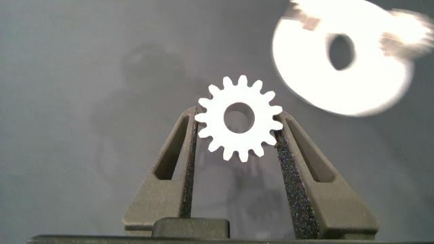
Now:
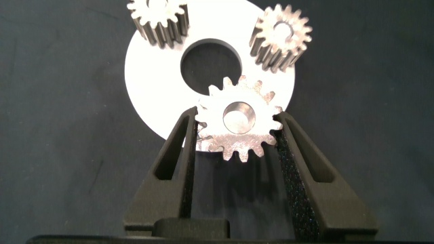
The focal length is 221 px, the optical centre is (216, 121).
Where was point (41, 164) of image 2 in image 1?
hidden
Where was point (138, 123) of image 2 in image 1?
[285, 87]
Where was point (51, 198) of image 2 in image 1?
hidden
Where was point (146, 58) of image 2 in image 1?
[296, 41]
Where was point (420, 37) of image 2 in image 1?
out of view
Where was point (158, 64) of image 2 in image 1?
[304, 46]
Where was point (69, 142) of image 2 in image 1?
hidden
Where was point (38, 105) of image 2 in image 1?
[218, 65]
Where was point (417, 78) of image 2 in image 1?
out of view
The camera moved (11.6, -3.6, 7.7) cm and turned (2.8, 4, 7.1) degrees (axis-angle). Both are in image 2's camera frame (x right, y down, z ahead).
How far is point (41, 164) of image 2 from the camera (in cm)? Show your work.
Match in image 1: hidden, so can't triangulate
Depth ≈ 16.3 cm
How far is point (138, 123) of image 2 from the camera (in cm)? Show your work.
Match in image 1: (285, 87)
Lens distortion: small
Without the rotation = (285, 87) rotated by (-2.8, -4, -7.1) degrees = (264, 91)
Disparity in x = 264 − 138 = 126 px
Pixels from centre = 264 − 216 = 48 px
Depth = (focal length × move right − pixels from centre × move ahead) / disparity = (221 × 11.6 − 48 × 7.7) / 126 = (2563.6 − 369.6) / 126 = 2194 / 126 = 17.4 cm
